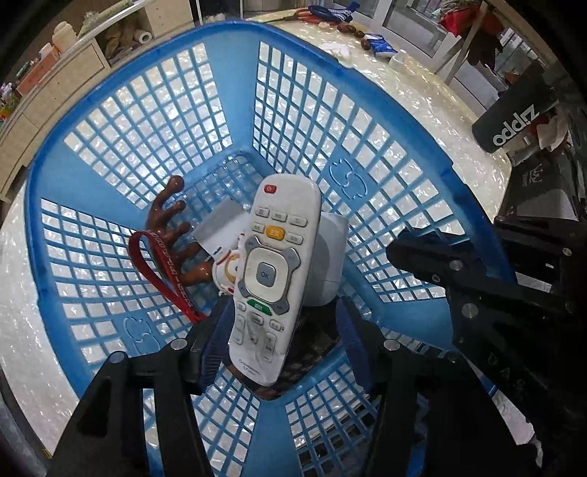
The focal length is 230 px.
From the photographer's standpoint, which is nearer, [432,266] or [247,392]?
[432,266]

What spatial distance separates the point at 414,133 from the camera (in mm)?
77

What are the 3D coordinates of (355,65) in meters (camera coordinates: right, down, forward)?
(0.111, -0.300, 0.277)

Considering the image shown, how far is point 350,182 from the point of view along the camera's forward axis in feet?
0.450

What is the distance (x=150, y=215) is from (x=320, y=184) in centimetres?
15.2

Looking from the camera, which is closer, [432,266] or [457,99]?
[432,266]

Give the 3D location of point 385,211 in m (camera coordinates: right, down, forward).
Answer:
(0.058, -0.020, 0.126)

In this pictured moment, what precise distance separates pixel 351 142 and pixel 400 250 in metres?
0.066

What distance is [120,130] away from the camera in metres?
0.111

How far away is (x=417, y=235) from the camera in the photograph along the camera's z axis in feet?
0.369

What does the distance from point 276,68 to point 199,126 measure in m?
0.085

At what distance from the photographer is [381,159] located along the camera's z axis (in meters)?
0.104

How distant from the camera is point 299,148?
0.158m

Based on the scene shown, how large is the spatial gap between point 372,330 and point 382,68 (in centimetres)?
42.2

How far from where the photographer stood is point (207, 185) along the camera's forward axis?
209 millimetres

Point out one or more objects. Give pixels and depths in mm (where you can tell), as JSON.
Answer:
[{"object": "black Zippo case", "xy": [514, 125]}, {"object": "white remote control", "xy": [273, 272], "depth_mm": 127}, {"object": "blue mesh basket", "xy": [147, 121]}, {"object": "red strap", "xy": [165, 264], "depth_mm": 157}]

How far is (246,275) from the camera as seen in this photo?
0.134 metres

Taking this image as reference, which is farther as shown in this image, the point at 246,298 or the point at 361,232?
the point at 361,232
